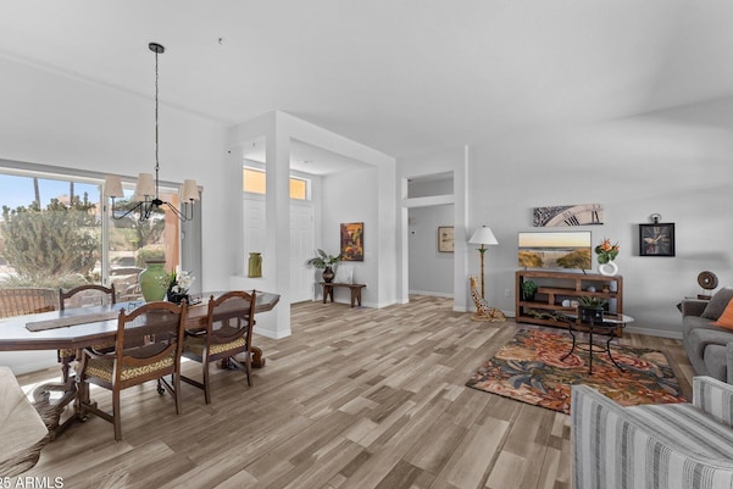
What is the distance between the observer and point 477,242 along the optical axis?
550 centimetres

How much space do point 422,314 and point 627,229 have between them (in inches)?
133

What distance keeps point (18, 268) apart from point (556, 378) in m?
5.44

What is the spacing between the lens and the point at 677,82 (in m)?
3.75

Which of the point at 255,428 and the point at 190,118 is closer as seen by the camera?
the point at 255,428

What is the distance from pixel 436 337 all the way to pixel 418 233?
4.32 m

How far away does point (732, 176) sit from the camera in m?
4.18

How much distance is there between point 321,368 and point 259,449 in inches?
51.8

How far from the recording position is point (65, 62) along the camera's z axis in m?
3.32

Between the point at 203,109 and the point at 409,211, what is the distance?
5.42 metres

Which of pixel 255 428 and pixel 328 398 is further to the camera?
pixel 328 398

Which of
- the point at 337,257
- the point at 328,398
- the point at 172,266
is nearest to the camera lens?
the point at 328,398

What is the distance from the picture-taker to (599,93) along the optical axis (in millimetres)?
4049

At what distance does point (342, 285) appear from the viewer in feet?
22.6

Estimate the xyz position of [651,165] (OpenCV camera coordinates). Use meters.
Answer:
(3.99, -1.11, 4.60)

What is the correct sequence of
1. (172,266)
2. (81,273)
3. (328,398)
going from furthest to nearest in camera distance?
(172,266) → (81,273) → (328,398)

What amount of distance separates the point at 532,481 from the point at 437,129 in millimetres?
4728

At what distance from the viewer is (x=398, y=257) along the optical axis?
7.06 meters

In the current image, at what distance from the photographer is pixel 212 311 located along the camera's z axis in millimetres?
2619

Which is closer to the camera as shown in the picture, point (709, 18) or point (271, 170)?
point (709, 18)

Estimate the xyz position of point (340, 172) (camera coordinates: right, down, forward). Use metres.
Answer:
(-0.57, -1.59, 7.26)

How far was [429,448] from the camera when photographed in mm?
2075

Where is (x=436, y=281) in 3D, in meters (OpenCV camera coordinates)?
(1.73, 0.91, 8.21)
